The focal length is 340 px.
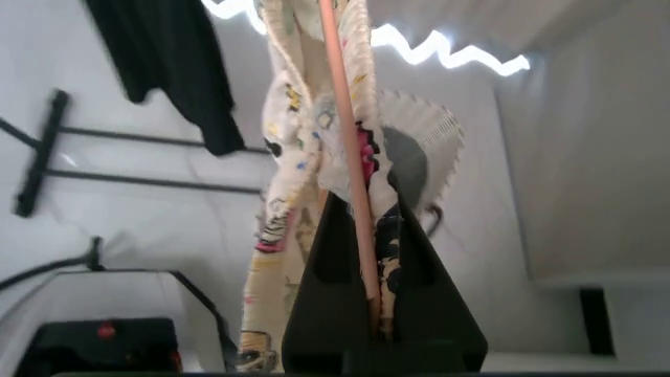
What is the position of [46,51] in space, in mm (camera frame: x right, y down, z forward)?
(-967, -455, 1134)

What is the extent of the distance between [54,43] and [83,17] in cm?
13.6

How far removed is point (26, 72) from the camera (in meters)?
1.10

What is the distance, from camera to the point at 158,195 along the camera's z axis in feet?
3.56

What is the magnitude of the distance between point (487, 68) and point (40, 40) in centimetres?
169.1

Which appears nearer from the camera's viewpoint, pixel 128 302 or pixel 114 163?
pixel 128 302

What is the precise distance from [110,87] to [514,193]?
1562mm

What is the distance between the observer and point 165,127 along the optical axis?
1.15 meters

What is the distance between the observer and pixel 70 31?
3.819 ft

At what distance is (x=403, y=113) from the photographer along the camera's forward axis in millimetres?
873

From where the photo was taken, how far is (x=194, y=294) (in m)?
0.79

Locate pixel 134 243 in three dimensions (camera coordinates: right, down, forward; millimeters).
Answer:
(-605, 174, 1029)

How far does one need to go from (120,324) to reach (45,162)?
2.060 feet

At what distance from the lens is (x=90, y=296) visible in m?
0.74

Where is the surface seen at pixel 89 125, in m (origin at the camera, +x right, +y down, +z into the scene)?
(-0.798, -0.201, 1.102)

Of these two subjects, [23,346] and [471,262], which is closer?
[23,346]

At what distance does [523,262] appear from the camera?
1294 mm

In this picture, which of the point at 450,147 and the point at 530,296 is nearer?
the point at 450,147

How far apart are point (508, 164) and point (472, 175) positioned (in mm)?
187

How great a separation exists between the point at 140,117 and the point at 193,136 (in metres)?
0.18

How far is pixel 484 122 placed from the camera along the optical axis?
1.41 metres
